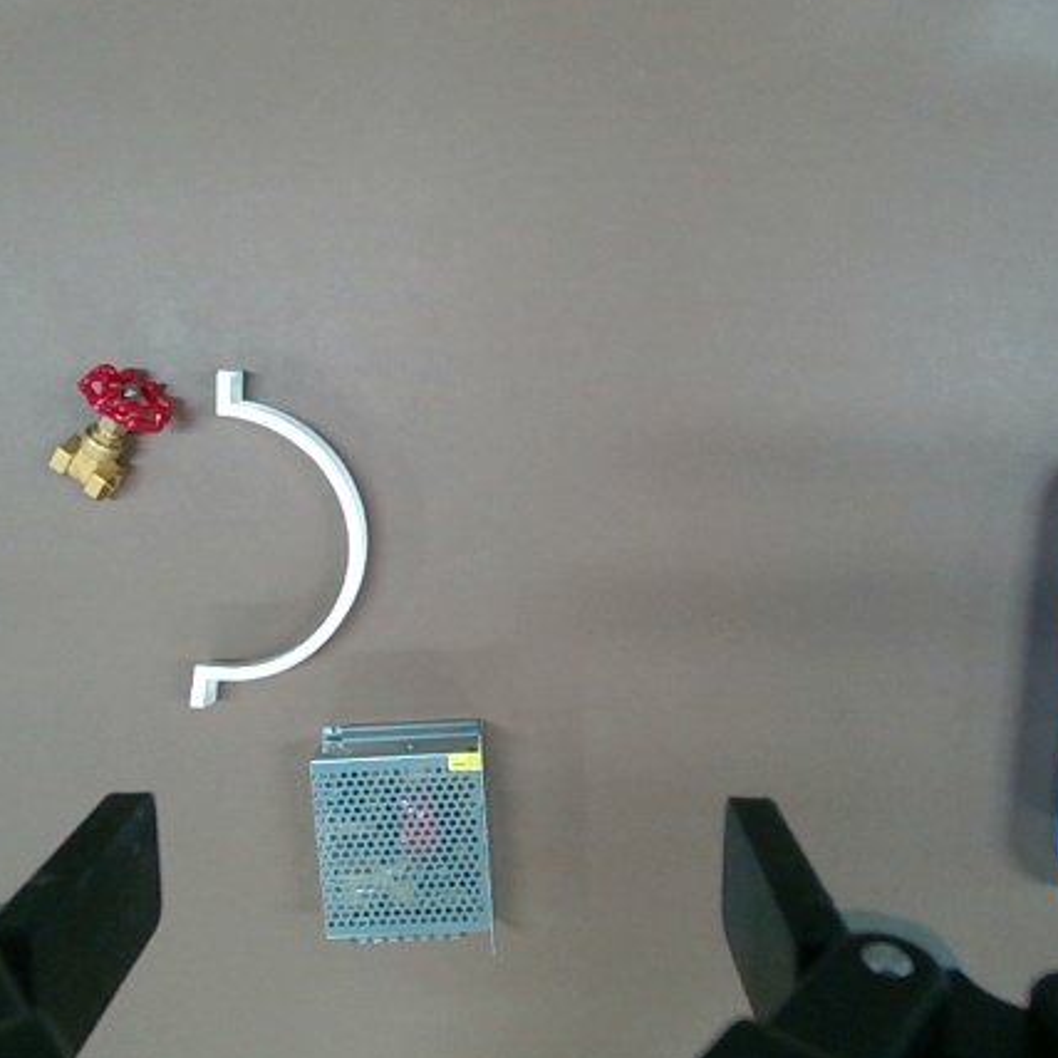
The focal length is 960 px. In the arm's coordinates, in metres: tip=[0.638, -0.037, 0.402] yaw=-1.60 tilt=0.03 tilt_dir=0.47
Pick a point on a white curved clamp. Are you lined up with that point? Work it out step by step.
White curved clamp: at (231, 382)
Where the gripper would land: (495, 550)
Gap right in the picture ≈ -0.148 m
Gap up in the picture ≈ 0.100 m
Picture right, in the arm's axes = (cos(yaw), sin(yaw)) = (cos(-1.60), sin(-1.60)) = (-0.029, -1.000)
Picture up, in the arm's axes = (-sin(yaw), cos(yaw)) = (1.000, -0.029)
Move = gap right × picture right + gap up × picture up = -0.148 × (-0.029, -1.000) + 0.100 × (1.000, -0.029) = (0.104, 0.145) m
New position = tip + move = (0.638, -0.037) + (0.104, 0.145) = (0.742, 0.108) m
Length of the move = √(0.104² + 0.145²) = 0.178 m
Lined up (within 0.02 m)? 0.178 ≥ 0.02, so no
